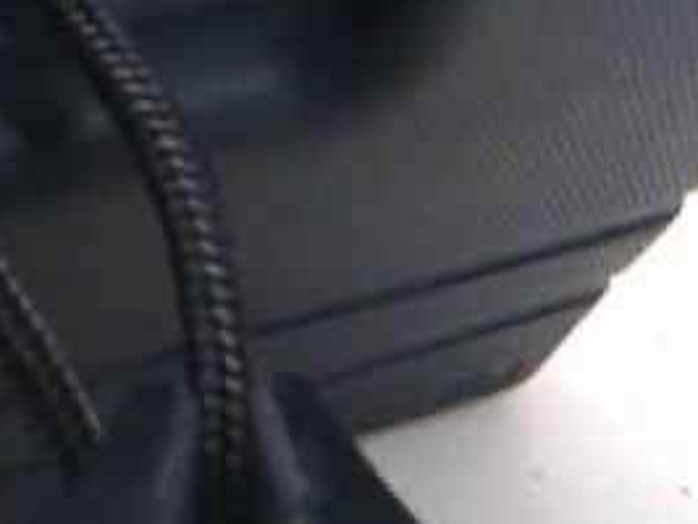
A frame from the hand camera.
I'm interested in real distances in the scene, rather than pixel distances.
distance from the point at (232,111) to the point at (318,79) is roughly 1.2 centimeters
Looking through the camera, the point at (203,430) is about 10.7 centimeters away.
Going straight from the point at (203,430) to the point at (334,462) covers 1.3 centimeters.
